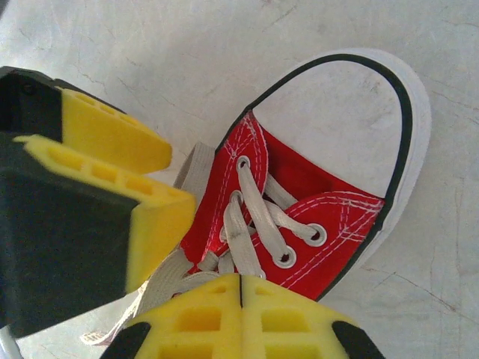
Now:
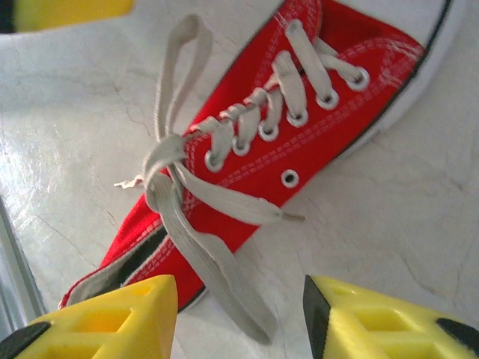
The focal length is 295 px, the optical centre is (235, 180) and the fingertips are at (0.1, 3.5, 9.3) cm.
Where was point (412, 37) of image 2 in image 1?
[368, 191]
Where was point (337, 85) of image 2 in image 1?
[293, 243]
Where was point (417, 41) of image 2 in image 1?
[374, 195]
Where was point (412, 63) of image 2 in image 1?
[373, 217]
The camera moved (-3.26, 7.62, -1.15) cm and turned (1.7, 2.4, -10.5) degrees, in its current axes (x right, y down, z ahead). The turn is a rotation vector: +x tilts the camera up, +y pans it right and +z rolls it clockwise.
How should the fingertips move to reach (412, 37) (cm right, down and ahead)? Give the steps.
Same point in image 1: (368, 191)
Lens distortion: small
Without the rotation = (368, 191) rotated by (-1.7, -2.4, 10.5) degrees = (349, 222)
Shift in y = 222 - 37 = 185 px
Pixels from centre = 222 - 180 = 42 px
Depth = (focal length * move down - pixels from centre * move ahead) / shift = (295 * 7.62 - 42 * (-1.15)) / 185 = (2247.9 - (-48.3)) / 185 = 2296.2 / 185 = 12.4 cm
Right of the camera = (x - centre x) * depth / focal length = (412 - 235) * 12.4 / 295 = 7.4 cm
Down from the camera = (y - centre y) * depth / focal length = (37 - 180) * 12.4 / 295 = -6.0 cm
Offset = (right, down, depth) - fingertips = (7.4, -6.0, 12.4) - (0.1, 3.5, 9.3) = (7.3, -9.5, 3.1) cm
Between the fingers? no
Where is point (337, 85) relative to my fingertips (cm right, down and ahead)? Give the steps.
Same point in image 1: (293, 243)
Lens distortion: small
Without the rotation = (293, 243) rotated by (-1.7, -2.4, 10.5) degrees = (267, 260)
Shift in y = 260 - 85 = 175 px
Pixels from centre = 260 - 180 = 80 px
Depth = (focal length * move down - pixels from centre * move ahead) / shift = (295 * 7.62 - 80 * (-1.15)) / 175 = (2247.9 - (-92)) / 175 = 2339.9 / 175 = 13.4 cm
Right of the camera = (x - centre x) * depth / focal length = (337 - 235) * 13.4 / 295 = 4.6 cm
Down from the camera = (y - centre y) * depth / focal length = (85 - 180) * 13.4 / 295 = -4.3 cm
Offset = (right, down, depth) - fingertips = (4.6, -4.3, 13.4) - (0.1, 3.5, 9.3) = (4.5, -7.8, 4.1) cm
Between the fingers? no
